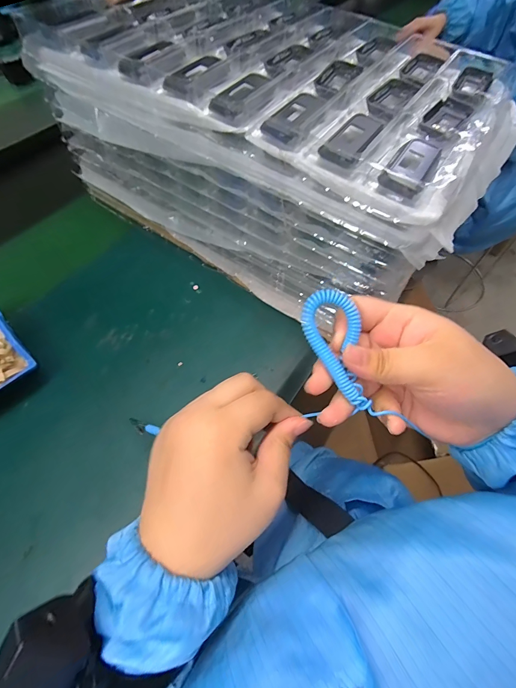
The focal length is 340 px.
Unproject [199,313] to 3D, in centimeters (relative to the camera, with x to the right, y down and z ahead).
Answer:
(-7.8, -4.2, 45.5)

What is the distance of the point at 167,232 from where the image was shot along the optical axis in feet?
1.638

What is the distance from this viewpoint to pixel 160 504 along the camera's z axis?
0.202 m

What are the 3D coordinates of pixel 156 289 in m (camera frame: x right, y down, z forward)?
(-0.140, -0.077, 0.474)

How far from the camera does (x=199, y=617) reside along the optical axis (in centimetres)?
18.2

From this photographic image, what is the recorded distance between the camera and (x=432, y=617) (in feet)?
0.567

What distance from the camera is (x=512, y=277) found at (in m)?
1.443

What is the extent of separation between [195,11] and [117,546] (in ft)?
1.939

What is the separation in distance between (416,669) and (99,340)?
1.355 feet

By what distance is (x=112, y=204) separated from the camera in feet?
1.733

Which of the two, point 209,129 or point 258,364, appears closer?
point 209,129

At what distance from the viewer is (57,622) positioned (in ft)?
0.555

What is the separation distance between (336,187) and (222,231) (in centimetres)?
18.1

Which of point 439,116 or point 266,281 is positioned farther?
point 266,281

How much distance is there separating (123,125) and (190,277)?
192 millimetres

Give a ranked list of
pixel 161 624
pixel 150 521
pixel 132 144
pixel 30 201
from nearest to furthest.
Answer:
1. pixel 161 624
2. pixel 150 521
3. pixel 132 144
4. pixel 30 201

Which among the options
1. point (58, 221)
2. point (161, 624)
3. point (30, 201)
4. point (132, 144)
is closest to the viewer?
point (161, 624)

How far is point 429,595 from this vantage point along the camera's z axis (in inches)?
7.08

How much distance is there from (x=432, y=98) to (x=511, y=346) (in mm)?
293

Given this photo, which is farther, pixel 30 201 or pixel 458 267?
pixel 458 267

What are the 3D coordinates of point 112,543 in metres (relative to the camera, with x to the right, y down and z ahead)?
(-0.086, 0.119, 0.208)

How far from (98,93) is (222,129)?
16.8 centimetres

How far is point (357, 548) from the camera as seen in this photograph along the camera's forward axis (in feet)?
0.723
